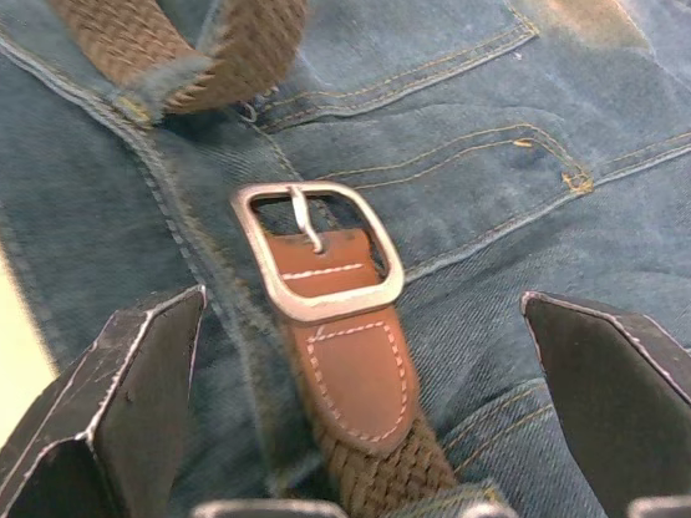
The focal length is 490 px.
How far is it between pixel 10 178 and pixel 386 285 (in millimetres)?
99

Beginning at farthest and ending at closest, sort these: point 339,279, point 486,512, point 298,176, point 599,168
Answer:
point 599,168 → point 298,176 → point 339,279 → point 486,512

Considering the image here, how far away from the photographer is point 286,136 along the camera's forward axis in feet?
0.51

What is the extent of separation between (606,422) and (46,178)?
134 mm

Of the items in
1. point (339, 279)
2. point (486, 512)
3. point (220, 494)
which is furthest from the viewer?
point (339, 279)

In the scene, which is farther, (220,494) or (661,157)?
(661,157)

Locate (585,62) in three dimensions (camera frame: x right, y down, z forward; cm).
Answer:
(12.6, -10.3, 25.7)

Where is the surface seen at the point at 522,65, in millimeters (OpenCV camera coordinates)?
(85, -93, 236)

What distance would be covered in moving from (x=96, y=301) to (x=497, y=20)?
23.2 cm

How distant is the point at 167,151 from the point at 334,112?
0.208ft

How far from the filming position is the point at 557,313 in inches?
3.77

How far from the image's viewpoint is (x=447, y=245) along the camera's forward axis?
0.526 ft

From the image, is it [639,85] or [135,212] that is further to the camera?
[639,85]

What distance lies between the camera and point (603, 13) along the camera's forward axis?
11.09 inches

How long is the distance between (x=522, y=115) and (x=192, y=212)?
6.05 inches

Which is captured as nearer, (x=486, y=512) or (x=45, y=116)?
(x=486, y=512)

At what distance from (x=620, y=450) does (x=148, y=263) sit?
105 millimetres

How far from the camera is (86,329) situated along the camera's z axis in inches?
4.35

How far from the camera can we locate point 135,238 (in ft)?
0.40

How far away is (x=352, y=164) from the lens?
162mm

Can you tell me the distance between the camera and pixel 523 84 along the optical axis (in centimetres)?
22.8

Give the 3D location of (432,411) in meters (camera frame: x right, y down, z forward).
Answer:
(0.022, 0.039, 0.128)

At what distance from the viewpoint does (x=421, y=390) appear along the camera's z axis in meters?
0.13
